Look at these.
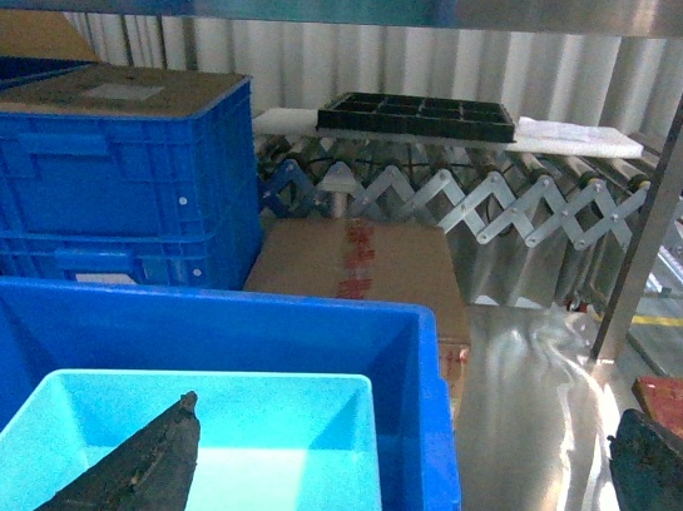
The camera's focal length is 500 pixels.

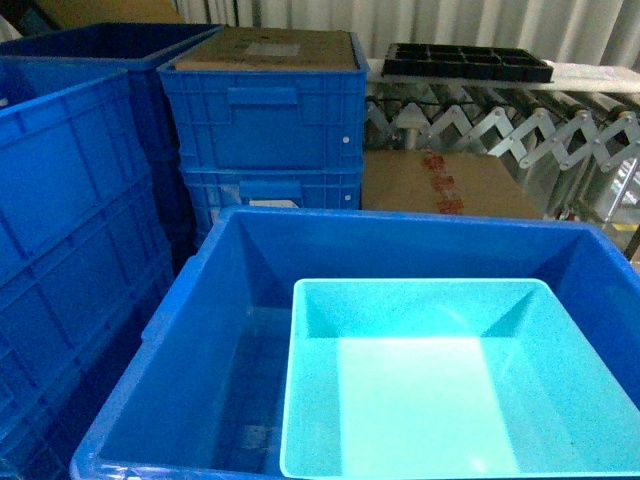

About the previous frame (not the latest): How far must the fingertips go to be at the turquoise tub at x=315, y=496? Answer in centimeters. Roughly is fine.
The gap is 43 centimetres.

